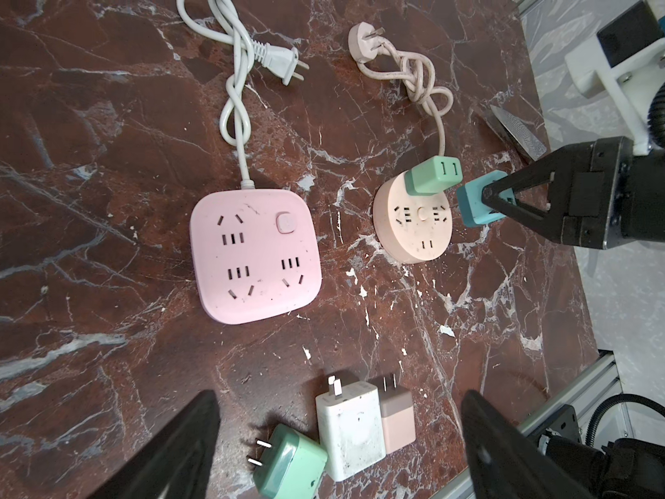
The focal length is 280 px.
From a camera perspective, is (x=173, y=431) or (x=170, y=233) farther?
(x=170, y=233)

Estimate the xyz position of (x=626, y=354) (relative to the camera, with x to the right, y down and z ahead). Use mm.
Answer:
(585, 194, 533)

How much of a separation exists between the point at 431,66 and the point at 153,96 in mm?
307

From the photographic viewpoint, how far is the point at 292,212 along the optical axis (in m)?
0.246

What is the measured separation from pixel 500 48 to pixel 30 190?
70.1cm

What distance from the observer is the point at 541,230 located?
0.709 feet

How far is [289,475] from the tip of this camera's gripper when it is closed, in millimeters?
168

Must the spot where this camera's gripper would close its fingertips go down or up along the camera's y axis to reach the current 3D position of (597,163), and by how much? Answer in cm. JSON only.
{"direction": "up", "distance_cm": 10.2}

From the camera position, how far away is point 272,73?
11.44 inches

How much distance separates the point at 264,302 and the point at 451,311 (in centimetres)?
25.2

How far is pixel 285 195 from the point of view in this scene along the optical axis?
0.806 feet

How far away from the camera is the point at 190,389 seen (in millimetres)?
219

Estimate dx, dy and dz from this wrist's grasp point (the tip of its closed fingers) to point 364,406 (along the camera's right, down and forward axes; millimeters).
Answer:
(26, 80, 154)

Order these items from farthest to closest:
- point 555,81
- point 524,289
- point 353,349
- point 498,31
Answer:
point 555,81 → point 498,31 → point 524,289 → point 353,349

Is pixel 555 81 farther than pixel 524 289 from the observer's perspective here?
Yes

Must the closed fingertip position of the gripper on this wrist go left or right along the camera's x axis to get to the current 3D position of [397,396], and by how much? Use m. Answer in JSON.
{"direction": "right", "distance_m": 0.062}

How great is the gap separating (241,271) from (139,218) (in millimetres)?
87

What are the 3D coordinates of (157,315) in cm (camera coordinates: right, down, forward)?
(-13.1, 4.6, 21.7)

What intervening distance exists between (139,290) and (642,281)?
781 mm

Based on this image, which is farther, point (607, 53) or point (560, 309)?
point (560, 309)

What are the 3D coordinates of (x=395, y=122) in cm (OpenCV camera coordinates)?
(8.3, -15.6, 36.4)

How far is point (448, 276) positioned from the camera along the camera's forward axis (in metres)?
0.366

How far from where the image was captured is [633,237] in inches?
7.16

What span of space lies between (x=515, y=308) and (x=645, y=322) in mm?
318

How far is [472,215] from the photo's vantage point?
0.916 ft

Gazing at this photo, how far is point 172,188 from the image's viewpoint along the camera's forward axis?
0.234 m

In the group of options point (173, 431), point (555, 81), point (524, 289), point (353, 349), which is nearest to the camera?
point (173, 431)
